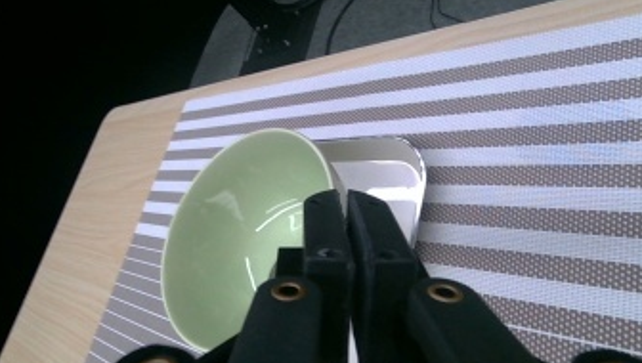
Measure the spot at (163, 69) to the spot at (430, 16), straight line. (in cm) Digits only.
84.3
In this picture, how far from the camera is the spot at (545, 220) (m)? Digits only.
0.199
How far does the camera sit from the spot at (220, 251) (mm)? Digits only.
262
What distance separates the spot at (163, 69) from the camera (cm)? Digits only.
132.3
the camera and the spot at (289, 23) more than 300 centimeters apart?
no
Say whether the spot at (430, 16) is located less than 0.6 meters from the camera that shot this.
no
